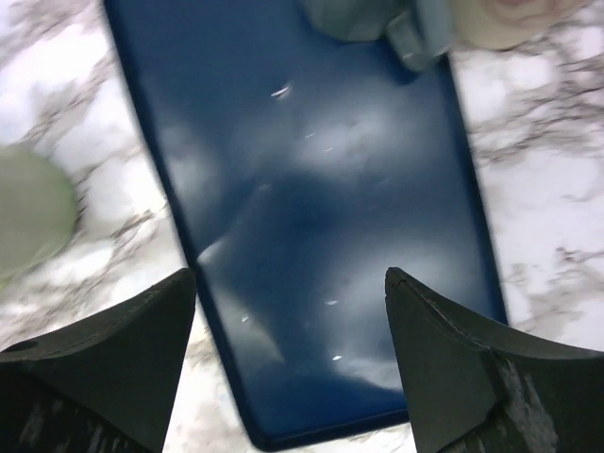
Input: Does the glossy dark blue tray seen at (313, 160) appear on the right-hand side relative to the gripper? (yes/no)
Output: Yes.
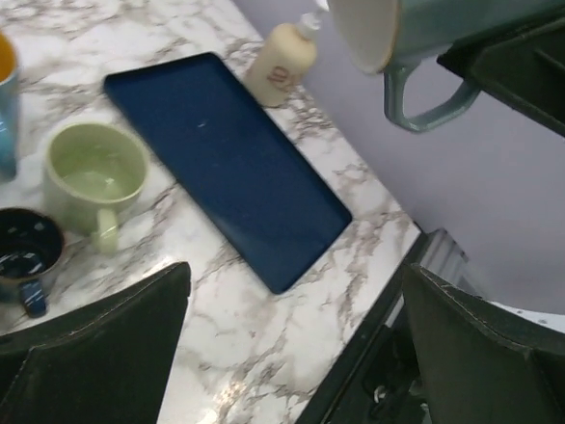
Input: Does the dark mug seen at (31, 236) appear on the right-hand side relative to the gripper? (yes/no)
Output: No.
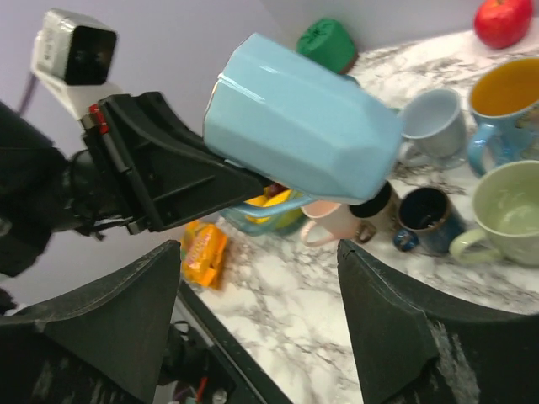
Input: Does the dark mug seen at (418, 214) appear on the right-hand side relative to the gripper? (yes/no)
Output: Yes.
